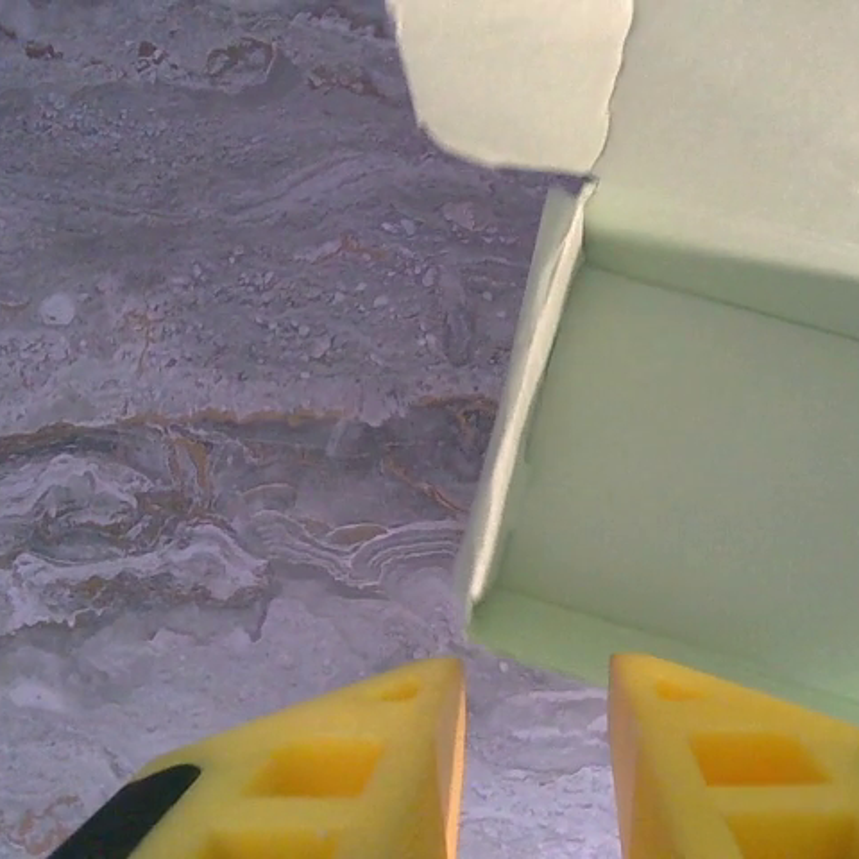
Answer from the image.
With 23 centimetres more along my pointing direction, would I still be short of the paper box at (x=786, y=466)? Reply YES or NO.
NO.
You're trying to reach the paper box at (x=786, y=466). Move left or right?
Right.
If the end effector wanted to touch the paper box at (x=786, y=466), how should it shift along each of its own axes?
7.4 centimetres right; 2.5 centimetres down; 11.0 centimetres forward.
